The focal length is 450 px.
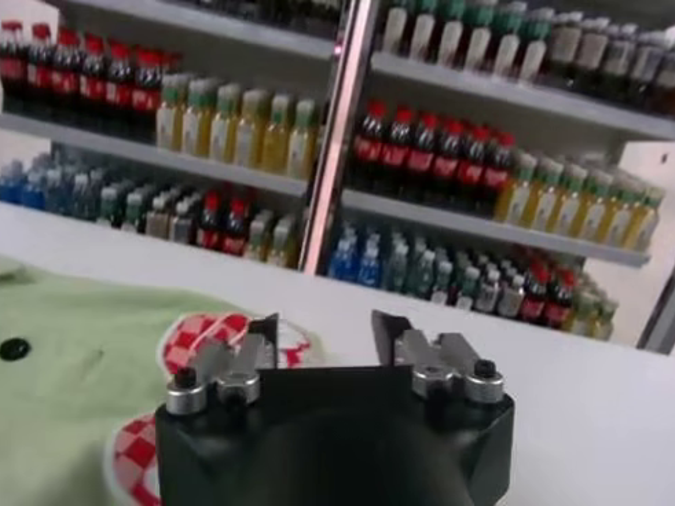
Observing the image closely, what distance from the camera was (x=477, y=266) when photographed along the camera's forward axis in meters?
1.36

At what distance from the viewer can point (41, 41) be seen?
1.16 m

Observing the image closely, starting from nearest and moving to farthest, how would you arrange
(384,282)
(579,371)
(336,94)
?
(579,371), (336,94), (384,282)

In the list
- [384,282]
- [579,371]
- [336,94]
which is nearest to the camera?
[579,371]

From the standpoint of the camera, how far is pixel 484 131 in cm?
121.1

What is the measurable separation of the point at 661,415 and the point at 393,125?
0.98m

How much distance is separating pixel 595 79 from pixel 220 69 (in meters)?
1.08

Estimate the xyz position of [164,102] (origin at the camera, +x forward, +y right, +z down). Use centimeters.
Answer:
(118.6, -45.9, -39.8)

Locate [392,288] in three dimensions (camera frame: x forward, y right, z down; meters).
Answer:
(1.287, 0.156, 0.100)

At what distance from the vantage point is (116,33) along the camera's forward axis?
1.39 meters

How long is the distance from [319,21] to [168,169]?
65.7 centimetres

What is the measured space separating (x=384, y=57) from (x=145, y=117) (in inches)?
25.65

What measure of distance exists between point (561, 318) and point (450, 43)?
0.81 m

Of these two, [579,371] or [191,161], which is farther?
[191,161]

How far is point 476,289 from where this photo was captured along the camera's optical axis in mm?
1276

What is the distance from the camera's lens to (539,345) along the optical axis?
0.41 meters

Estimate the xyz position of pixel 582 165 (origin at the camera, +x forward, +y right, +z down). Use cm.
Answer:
(129.3, 70.4, -25.1)

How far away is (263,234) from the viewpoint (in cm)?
127.8

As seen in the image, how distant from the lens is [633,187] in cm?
118.7

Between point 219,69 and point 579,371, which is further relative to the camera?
point 219,69

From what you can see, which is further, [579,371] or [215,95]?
[215,95]

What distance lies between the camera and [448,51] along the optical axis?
115.7 cm

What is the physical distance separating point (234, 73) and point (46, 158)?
63.2 centimetres
